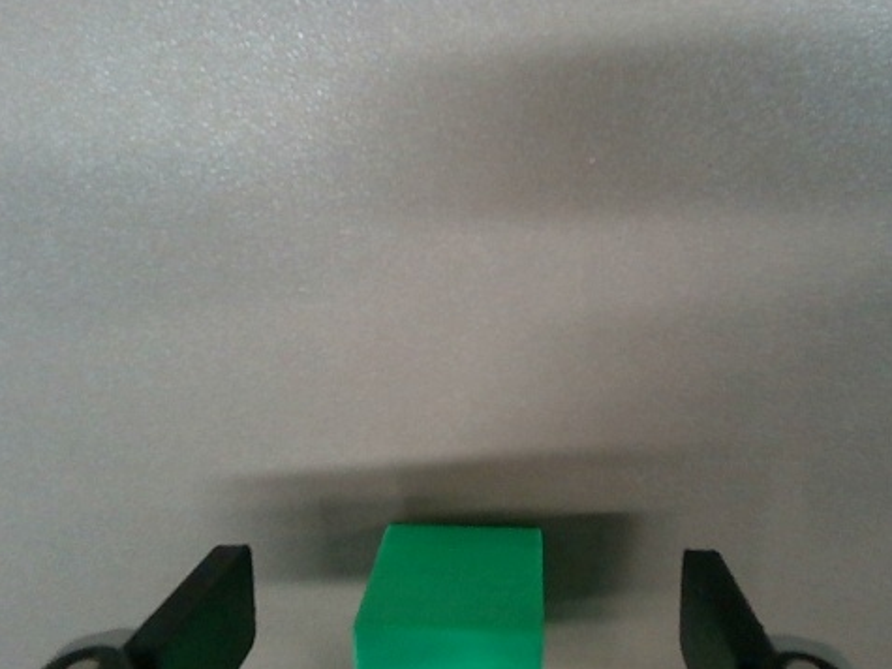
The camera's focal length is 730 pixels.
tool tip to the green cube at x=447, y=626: 4 centimeters
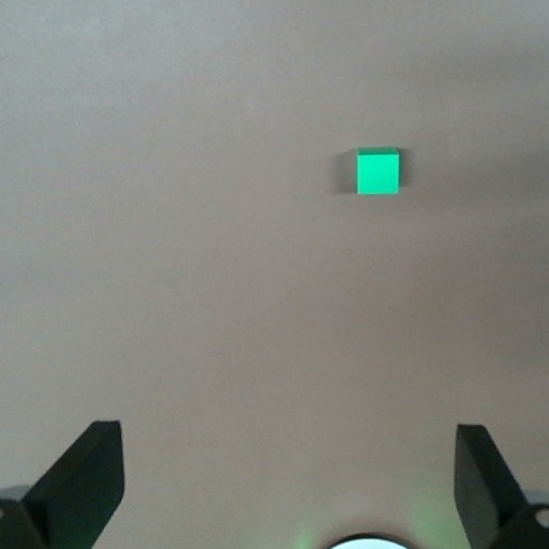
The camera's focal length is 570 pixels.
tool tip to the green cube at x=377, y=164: 37 centimeters
